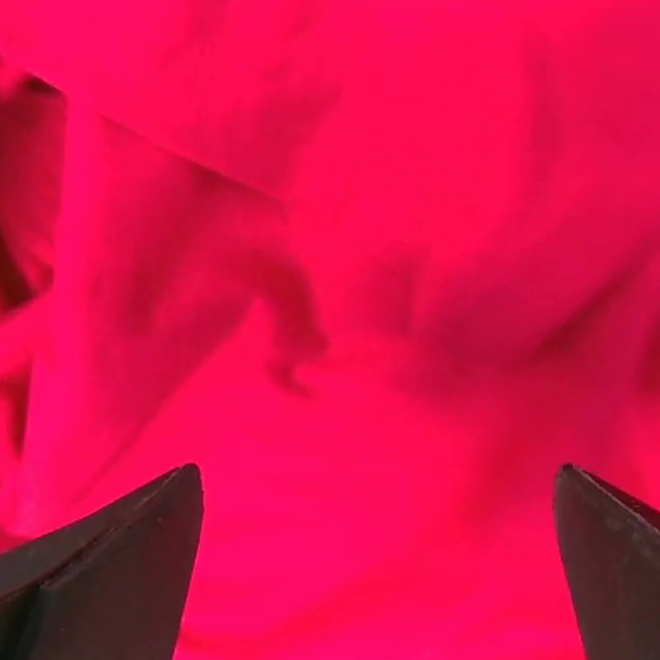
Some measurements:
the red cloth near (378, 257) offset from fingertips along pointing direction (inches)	2.2
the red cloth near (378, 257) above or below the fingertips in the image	above
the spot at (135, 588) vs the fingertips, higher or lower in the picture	lower
